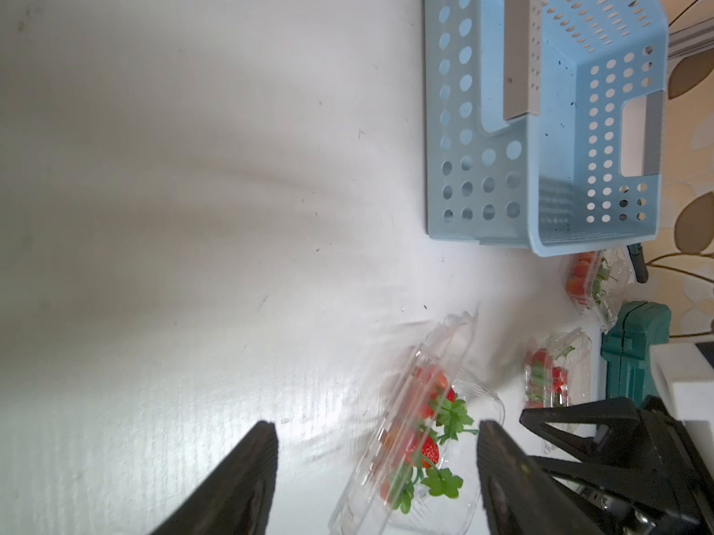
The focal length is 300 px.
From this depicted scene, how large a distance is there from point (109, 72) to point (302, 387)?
15.4 cm

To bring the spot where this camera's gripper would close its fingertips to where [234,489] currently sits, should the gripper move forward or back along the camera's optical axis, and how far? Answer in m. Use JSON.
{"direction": "back", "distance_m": 0.024}

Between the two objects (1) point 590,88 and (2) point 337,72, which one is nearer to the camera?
(2) point 337,72

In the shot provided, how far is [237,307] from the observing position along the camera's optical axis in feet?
0.49

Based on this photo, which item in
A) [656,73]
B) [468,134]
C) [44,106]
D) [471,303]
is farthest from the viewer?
[656,73]

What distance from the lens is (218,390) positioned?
14.6 cm

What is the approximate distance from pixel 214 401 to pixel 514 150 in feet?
0.61

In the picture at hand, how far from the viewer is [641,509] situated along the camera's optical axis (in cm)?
17.2

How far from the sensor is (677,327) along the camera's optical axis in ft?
1.79

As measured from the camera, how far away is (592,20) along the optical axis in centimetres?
26.5

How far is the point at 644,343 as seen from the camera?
1.341 ft

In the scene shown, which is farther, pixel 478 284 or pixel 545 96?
pixel 545 96

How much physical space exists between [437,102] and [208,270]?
0.16 m

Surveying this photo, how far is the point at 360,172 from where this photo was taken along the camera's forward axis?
18.3 centimetres

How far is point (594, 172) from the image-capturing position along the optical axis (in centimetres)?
33.1

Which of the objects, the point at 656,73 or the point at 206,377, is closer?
the point at 206,377

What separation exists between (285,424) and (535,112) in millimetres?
195

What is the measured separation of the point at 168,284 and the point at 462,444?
252 mm

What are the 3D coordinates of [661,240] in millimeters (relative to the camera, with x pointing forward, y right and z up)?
(564, 621, 51)

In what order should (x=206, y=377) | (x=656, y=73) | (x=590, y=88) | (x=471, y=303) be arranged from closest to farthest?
(x=206, y=377) < (x=471, y=303) < (x=656, y=73) < (x=590, y=88)

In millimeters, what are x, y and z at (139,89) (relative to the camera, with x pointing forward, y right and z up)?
(124, -85, 66)

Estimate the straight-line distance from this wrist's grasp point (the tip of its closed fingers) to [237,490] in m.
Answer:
0.04

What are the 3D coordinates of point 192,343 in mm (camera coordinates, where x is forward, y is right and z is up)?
(139, -73, -32)

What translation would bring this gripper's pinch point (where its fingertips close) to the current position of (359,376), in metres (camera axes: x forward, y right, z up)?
(0.095, -0.005, -0.015)

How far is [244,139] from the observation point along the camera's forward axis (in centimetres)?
14.6

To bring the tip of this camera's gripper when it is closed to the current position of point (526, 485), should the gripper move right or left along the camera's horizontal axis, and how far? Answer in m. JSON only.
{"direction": "right", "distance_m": 0.031}

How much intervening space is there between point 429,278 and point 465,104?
0.361 ft
